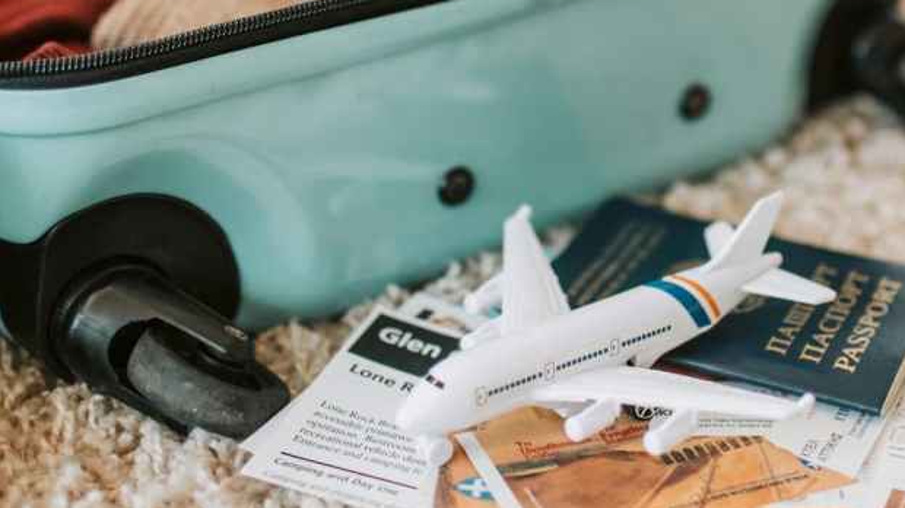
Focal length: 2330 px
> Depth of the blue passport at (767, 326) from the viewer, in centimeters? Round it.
81 centimeters
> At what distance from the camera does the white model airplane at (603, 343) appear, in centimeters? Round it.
76 centimeters
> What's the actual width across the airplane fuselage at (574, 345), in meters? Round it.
0.02 meters
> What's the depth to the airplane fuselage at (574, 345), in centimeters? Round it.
75 centimeters
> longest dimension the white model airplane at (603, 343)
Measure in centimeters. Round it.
14 centimeters
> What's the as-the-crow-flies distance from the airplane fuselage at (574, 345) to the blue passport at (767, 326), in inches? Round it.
3 inches
